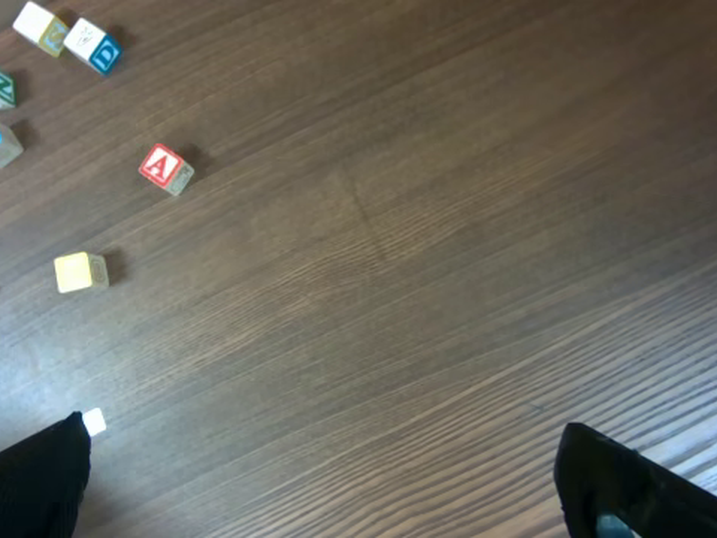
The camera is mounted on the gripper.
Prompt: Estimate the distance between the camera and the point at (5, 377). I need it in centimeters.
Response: Approx. 41.5 cm.

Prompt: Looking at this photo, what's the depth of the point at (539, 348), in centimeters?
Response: Approx. 41.5 cm.

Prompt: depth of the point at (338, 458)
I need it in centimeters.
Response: Approx. 40.7 cm.

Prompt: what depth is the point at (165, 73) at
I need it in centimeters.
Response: Approx. 44.4 cm.

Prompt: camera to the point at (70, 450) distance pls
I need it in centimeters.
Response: Approx. 8.5 cm.

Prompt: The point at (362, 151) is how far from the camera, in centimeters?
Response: Approx. 43.4 cm.

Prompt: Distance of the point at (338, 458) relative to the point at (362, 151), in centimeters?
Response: Approx. 26.6 cm.

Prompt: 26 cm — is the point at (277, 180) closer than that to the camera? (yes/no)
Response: No.

